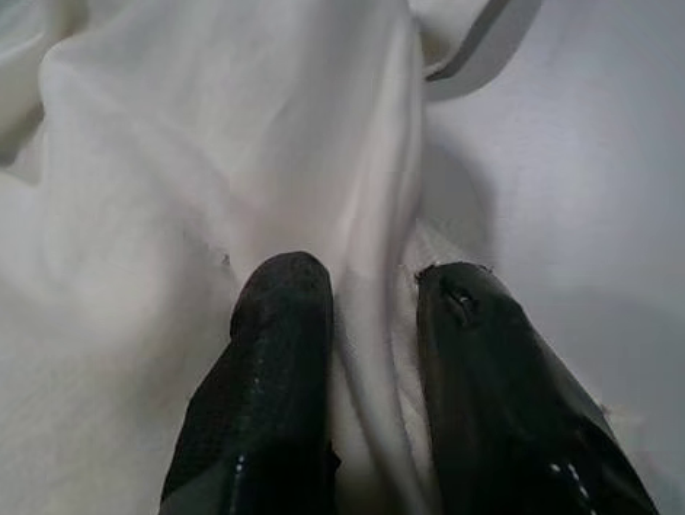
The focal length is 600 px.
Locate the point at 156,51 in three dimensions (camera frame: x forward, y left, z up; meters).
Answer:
(0.129, 0.042, 0.046)

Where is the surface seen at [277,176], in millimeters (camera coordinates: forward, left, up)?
(111, 12, 15)

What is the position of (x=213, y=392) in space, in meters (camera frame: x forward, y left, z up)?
(0.067, 0.015, -0.015)

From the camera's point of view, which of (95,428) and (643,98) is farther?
(643,98)

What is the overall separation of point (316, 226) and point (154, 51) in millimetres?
58

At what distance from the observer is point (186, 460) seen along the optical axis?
0.06 metres

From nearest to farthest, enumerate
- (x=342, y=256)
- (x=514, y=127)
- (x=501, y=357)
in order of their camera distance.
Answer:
(x=501, y=357) → (x=342, y=256) → (x=514, y=127)

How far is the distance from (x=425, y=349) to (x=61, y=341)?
54mm

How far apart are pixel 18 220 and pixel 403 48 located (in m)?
0.09

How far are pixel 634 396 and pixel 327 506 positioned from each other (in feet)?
0.23

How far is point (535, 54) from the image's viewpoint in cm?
16.3

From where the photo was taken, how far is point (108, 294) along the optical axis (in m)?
0.10

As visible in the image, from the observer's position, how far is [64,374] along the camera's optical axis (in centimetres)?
8.5

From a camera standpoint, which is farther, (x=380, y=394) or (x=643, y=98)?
(x=643, y=98)

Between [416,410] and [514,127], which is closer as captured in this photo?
[416,410]

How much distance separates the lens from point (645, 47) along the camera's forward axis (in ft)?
0.49

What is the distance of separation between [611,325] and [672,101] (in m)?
0.06

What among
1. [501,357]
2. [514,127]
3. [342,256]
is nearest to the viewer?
[501,357]

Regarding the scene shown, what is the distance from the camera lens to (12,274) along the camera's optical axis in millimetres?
103

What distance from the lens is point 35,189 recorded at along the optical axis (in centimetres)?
12.3

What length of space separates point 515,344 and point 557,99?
10.2cm

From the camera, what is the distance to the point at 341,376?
8.9 centimetres

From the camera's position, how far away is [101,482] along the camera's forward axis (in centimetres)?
7.9
